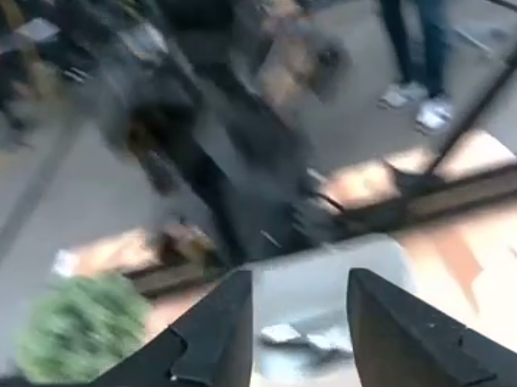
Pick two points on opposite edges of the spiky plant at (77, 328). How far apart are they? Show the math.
Actual size: about 12.3 cm
Edges: (25, 328), (144, 328)
Apparent size = 144 - 25 = 119 px
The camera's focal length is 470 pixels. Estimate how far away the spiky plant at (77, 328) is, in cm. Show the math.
Depth = focal length * actual size / apparent size = 470 * 12.3 / 119 = 48.6 cm
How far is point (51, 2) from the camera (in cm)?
405.4
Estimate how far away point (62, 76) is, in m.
4.568
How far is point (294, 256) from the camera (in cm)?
61.8
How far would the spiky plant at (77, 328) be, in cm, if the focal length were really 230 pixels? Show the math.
Depth = focal length * actual size / apparent size = 230 * 12.3 / 119 = 23.8 cm
